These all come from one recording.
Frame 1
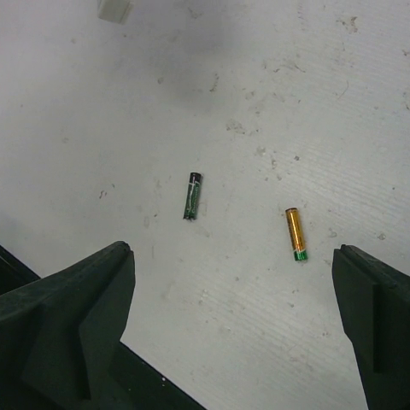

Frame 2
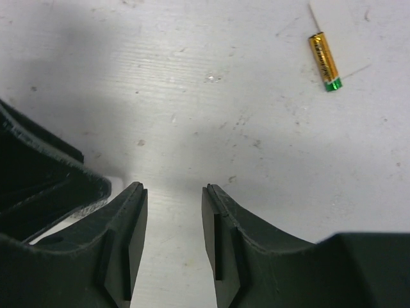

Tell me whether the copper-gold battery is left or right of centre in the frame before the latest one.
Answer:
right
